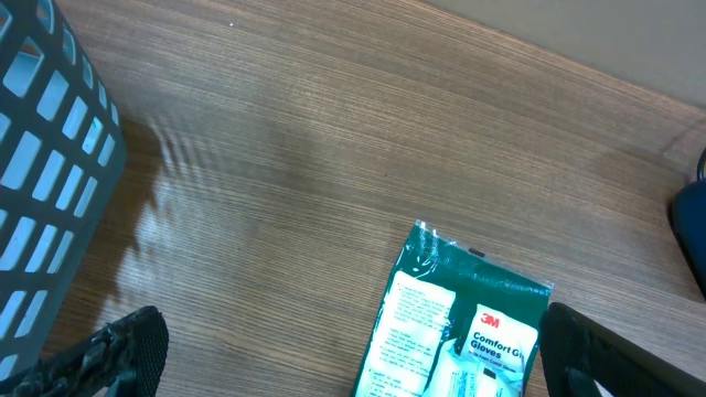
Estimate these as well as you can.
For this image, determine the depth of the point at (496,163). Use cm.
Close to 35.3 centimeters.

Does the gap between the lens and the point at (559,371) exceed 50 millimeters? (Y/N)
Y

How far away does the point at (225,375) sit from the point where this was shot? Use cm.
It's roughly 26.2 centimeters from the lens.

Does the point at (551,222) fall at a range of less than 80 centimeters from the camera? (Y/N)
Y

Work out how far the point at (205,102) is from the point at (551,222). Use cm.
I'd say 34.2 centimeters.

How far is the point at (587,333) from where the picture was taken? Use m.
It's roughly 0.076 meters from the lens.

